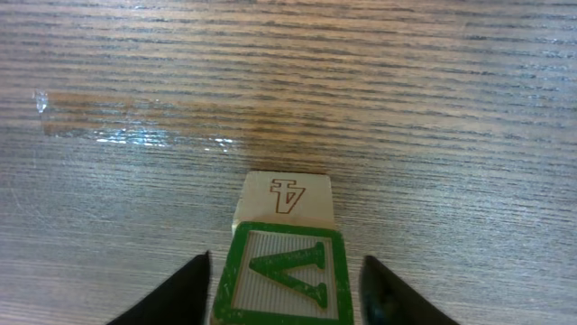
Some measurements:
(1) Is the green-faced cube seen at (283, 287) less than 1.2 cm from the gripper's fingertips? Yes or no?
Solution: no
